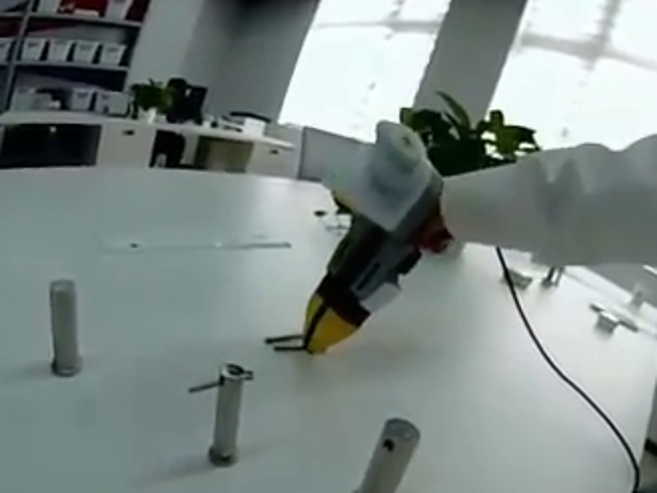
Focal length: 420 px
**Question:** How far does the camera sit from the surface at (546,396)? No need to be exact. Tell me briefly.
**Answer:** The camera is 0.41 meters from the surface at (546,396).

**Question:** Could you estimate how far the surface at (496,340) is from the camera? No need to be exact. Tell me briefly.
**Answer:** The depth is 0.53 meters.

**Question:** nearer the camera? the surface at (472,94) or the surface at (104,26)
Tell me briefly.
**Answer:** The surface at (472,94) is nearer the lens.

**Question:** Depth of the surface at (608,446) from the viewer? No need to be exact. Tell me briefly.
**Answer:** Close to 0.33 meters.

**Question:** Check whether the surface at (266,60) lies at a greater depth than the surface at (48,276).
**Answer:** yes

